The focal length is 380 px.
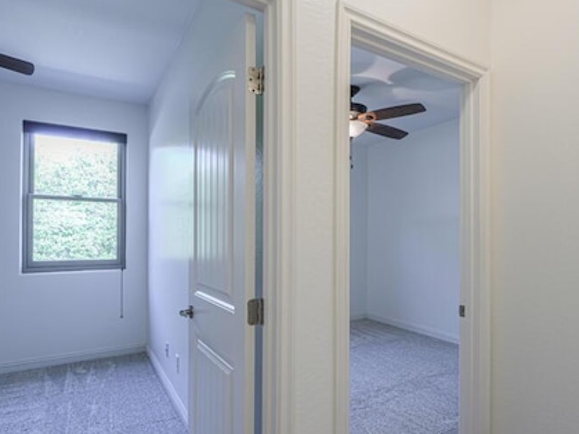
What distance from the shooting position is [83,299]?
13.5 feet

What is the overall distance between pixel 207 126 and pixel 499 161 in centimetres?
138

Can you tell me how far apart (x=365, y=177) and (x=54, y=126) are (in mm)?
3857

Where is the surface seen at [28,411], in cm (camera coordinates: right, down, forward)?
(-189, 144, 302)

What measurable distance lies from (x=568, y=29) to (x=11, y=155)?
4.44 metres

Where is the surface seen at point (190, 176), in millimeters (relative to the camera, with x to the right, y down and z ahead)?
(-600, -248, 2504)

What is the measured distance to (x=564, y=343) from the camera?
142 centimetres

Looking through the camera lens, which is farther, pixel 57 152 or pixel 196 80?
pixel 57 152

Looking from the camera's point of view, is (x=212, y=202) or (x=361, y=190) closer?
(x=212, y=202)

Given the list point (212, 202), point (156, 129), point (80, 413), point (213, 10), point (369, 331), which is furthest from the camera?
point (369, 331)

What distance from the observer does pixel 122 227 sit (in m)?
4.34

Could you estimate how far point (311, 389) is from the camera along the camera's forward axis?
49.3 inches

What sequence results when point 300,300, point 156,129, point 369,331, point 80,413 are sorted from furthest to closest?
1. point 369,331
2. point 156,129
3. point 80,413
4. point 300,300

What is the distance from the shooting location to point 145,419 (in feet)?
9.12

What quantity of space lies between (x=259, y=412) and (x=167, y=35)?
2.68 meters

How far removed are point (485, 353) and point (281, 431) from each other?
1.08 m

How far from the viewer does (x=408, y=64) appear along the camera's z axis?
1.62 meters

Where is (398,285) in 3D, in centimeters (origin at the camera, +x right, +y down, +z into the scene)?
(157, 98, 520)

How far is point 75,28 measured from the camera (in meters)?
2.94

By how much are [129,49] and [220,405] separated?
2.80 meters

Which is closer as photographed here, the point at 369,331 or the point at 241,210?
the point at 241,210

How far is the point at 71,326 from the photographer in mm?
4060

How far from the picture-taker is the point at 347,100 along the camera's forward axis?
1353 millimetres
